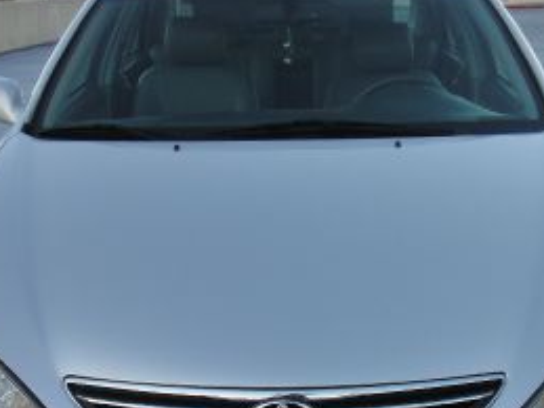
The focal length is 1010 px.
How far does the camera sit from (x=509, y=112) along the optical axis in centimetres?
300

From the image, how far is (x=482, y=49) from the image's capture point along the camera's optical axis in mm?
3380

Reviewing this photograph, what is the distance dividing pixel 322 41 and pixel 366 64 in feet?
0.64

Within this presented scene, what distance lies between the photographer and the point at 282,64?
3350 millimetres

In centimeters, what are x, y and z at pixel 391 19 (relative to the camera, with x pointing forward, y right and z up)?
(342, 40, 60)

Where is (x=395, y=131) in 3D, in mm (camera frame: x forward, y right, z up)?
(2865, 348, 200)

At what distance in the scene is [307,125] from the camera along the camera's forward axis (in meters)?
2.88

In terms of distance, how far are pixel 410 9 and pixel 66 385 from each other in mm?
2111

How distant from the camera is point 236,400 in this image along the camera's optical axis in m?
1.79

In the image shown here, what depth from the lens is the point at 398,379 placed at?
1.80 m

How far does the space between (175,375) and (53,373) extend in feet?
0.81

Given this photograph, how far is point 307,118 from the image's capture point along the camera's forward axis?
2916mm

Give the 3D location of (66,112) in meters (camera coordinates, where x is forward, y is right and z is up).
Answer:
(3.08, -0.62, 0.27)

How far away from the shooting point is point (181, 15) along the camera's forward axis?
11.3 feet

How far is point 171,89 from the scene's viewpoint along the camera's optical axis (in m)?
3.11
